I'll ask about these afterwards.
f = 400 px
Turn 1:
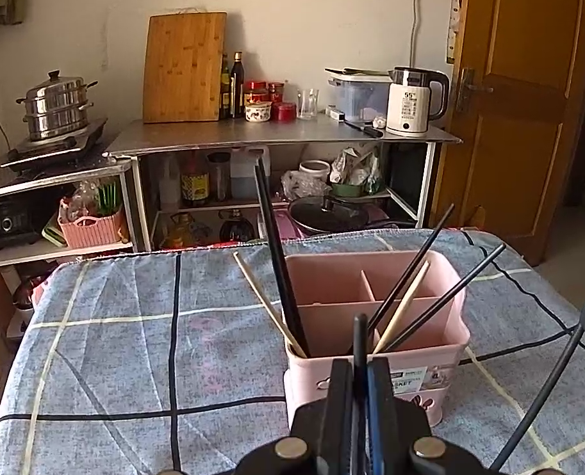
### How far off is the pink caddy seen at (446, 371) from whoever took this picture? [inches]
11.5

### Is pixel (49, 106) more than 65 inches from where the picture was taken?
No

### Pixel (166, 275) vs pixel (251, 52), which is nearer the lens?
pixel (166, 275)

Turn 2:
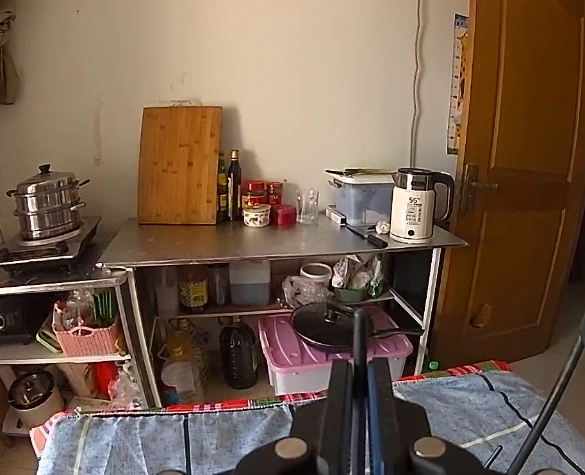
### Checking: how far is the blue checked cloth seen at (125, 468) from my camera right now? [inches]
16.3

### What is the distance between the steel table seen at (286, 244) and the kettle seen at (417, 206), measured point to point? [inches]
17.2

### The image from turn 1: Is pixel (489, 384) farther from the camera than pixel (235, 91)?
No

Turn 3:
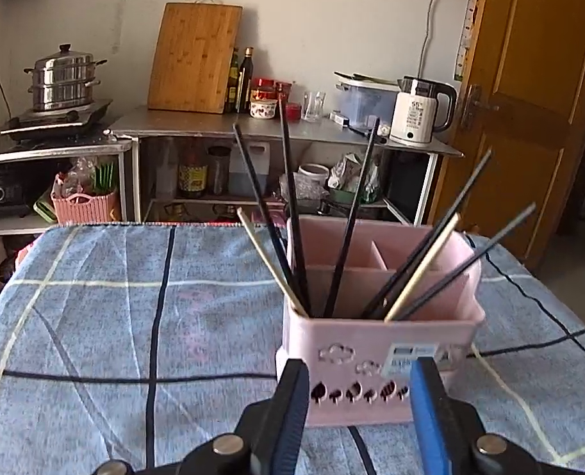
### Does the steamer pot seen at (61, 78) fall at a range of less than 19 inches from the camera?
No

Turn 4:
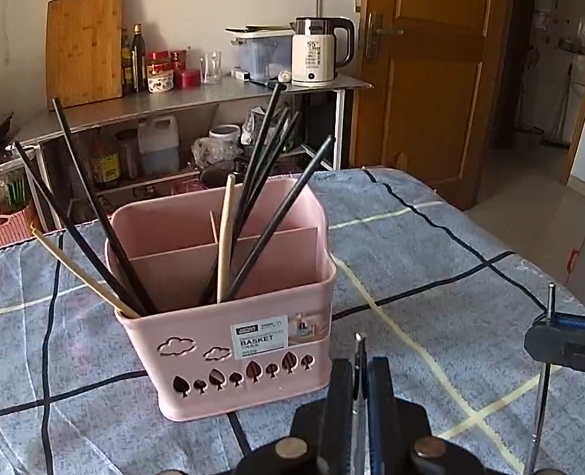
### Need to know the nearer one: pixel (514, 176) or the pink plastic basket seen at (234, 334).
pink plastic basket seen at (234, 334)

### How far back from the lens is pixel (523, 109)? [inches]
118.3

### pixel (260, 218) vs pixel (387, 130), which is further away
pixel (387, 130)

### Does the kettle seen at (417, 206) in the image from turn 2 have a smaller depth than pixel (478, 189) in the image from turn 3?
Yes

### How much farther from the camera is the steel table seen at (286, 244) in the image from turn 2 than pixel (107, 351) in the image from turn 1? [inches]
32.8

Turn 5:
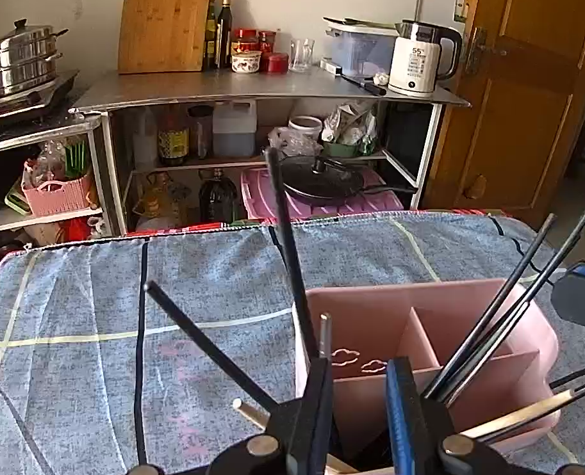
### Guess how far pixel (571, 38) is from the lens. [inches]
45.9

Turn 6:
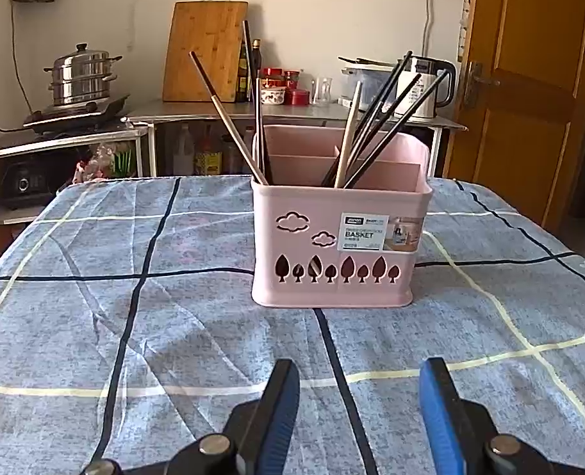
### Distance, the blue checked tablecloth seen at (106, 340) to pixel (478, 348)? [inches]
11.9

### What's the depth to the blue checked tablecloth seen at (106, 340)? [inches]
11.2

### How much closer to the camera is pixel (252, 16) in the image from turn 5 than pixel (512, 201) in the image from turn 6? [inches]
13.9

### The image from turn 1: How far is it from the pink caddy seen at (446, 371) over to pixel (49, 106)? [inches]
53.1

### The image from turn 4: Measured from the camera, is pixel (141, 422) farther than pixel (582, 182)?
No

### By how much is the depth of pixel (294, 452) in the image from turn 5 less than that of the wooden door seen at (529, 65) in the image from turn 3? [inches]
47.8

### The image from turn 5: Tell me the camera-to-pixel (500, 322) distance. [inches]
6.8

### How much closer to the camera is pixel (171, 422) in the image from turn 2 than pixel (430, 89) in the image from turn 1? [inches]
29.1

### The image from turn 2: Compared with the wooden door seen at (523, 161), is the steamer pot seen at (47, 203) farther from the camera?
No

